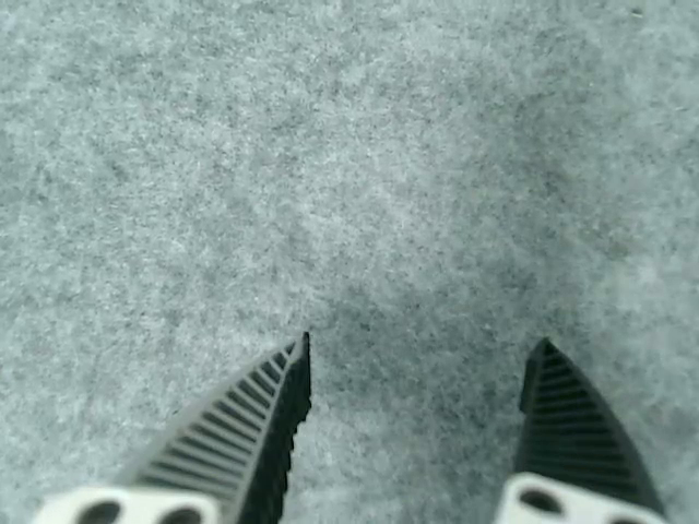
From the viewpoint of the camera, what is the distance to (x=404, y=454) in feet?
0.47

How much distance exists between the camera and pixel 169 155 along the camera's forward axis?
15.1cm

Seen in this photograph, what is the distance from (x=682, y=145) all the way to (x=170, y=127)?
158 millimetres

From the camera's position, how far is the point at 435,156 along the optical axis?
0.15m

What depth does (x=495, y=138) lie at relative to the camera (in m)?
0.15

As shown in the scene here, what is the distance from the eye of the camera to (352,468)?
142 millimetres

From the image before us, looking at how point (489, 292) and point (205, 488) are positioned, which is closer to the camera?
point (205, 488)

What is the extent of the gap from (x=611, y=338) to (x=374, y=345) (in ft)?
0.23

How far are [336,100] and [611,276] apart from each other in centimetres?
9.9

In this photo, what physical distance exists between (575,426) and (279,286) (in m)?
0.09

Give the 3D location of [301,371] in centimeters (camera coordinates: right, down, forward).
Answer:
(-1.1, 2.6, 11.6)

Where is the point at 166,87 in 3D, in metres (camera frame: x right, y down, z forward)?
(-0.056, -0.054, 0.153)

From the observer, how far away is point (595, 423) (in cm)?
9.1

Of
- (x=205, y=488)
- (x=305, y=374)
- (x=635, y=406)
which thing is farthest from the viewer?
(x=635, y=406)

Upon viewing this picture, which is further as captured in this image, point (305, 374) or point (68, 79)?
point (68, 79)

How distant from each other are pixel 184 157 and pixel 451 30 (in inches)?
3.65

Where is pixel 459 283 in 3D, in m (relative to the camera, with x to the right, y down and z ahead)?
(0.034, 0.006, 0.147)

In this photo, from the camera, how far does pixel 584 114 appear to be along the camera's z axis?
154 millimetres

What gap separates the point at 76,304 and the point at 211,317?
1.56 inches

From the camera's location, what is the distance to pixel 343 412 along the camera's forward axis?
5.64 inches

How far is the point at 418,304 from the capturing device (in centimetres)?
14.7

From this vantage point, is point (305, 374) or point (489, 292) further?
point (489, 292)

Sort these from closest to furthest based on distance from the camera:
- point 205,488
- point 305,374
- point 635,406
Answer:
1. point 205,488
2. point 305,374
3. point 635,406
